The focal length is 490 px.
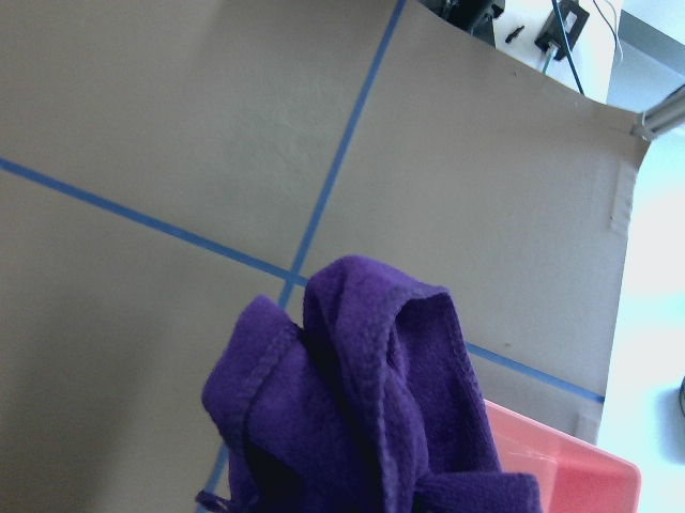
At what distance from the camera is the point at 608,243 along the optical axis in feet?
2.084

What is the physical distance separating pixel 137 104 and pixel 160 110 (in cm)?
2.2

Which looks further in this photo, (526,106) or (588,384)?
(526,106)

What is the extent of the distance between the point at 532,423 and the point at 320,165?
1.091 ft

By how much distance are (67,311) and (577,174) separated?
1.994 ft

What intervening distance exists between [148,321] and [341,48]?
37.8 centimetres

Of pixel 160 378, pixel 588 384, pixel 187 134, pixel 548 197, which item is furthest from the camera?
pixel 548 197

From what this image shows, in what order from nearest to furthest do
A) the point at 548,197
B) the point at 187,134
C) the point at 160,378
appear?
the point at 160,378, the point at 187,134, the point at 548,197

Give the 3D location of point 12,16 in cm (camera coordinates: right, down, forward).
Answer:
(-32.8, -23.6, 48.6)

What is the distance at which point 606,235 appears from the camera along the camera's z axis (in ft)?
2.089

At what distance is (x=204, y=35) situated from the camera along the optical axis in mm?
541

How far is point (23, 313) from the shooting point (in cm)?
43.1

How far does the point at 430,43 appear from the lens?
0.627m

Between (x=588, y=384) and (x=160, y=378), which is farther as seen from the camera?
(x=588, y=384)

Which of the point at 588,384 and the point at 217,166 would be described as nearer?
the point at 217,166

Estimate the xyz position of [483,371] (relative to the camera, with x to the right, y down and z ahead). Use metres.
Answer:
(0.153, 0.128, 0.545)

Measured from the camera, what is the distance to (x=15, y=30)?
0.484 meters

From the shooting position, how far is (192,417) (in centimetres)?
45.2

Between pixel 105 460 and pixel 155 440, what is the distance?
0.138 feet

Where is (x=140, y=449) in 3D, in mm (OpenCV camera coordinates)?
(-178, 171, 434)

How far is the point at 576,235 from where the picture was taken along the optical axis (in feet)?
2.043

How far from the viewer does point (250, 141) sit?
0.529 m

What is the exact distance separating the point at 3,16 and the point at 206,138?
22.5 centimetres
